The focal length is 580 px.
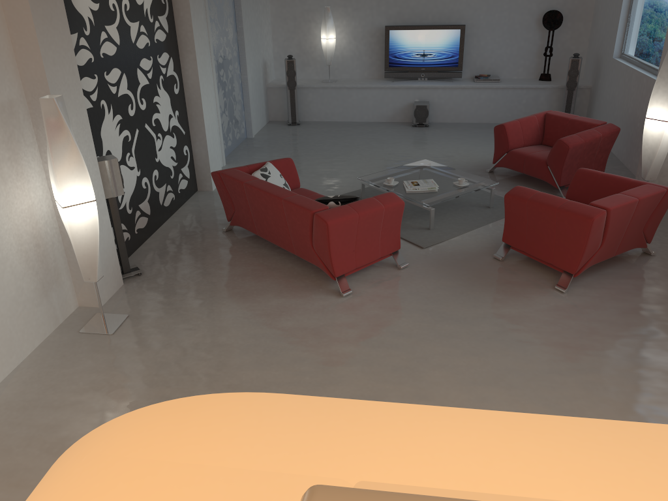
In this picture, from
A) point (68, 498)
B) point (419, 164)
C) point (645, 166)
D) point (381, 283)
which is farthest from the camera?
point (419, 164)

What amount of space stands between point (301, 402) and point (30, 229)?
3.77m

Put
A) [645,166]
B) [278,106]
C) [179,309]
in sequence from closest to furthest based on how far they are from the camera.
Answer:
[179,309] → [645,166] → [278,106]

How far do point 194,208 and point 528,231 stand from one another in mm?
3764

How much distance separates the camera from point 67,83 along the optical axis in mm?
4238

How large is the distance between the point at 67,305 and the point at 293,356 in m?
1.98

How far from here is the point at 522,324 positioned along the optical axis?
443 centimetres

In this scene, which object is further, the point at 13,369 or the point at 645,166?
the point at 645,166

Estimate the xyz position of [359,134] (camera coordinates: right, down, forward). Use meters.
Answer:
(0.42, -1.93, 9.60)

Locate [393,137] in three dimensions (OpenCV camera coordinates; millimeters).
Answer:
(967, -1833, 9368)

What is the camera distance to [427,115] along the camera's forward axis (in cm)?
981

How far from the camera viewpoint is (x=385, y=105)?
10.2 meters

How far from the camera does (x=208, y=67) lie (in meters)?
6.97

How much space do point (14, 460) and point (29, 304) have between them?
1280 millimetres

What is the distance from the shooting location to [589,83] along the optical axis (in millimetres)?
9652

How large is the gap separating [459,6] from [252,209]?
21.3ft

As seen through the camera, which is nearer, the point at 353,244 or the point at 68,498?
the point at 68,498

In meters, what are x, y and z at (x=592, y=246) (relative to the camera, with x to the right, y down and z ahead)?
(2.12, -0.03, 4.73)

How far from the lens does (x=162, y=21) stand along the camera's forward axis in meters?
6.14

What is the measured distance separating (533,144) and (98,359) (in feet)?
19.1

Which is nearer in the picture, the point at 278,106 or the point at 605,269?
the point at 605,269

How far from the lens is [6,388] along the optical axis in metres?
3.90

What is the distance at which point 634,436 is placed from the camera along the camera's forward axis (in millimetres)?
1022
